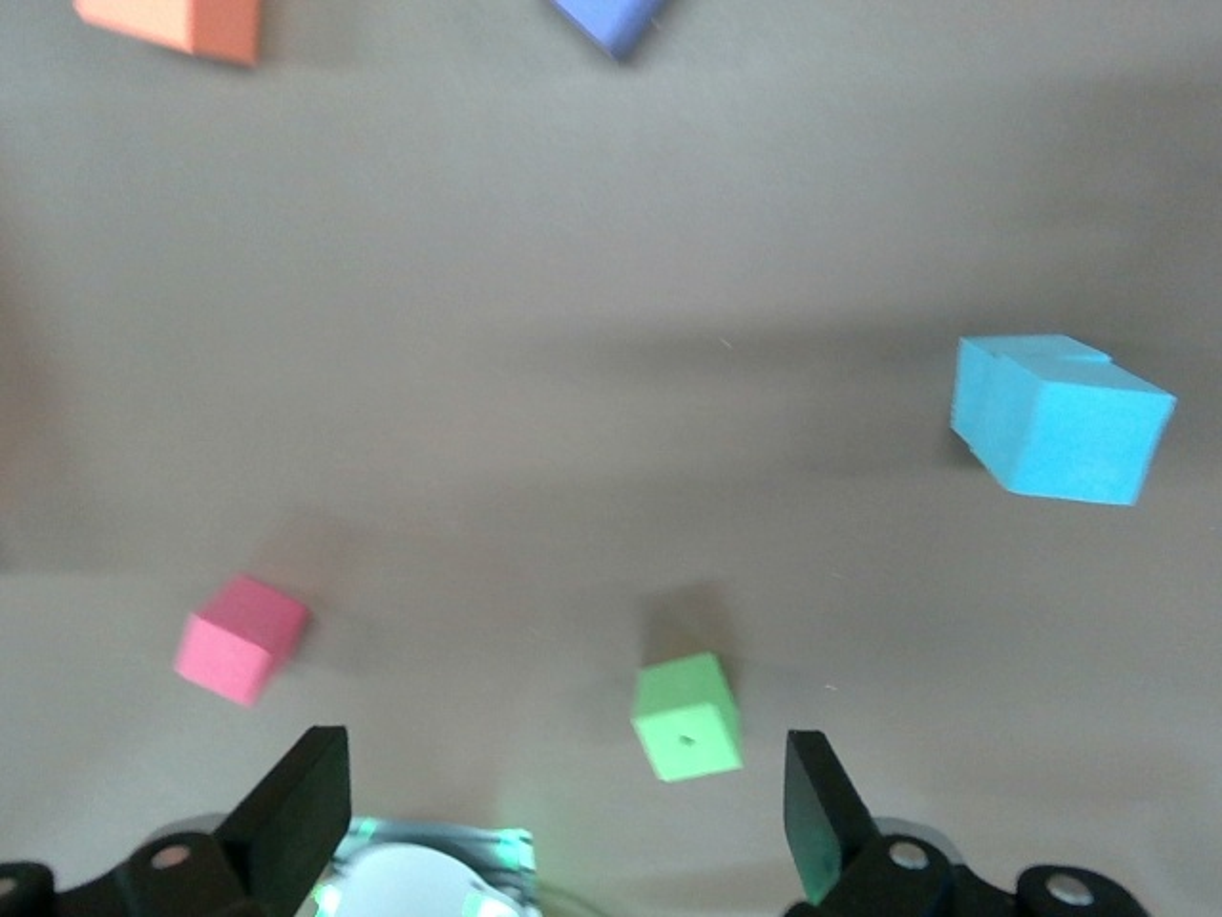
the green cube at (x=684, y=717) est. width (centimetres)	7.8
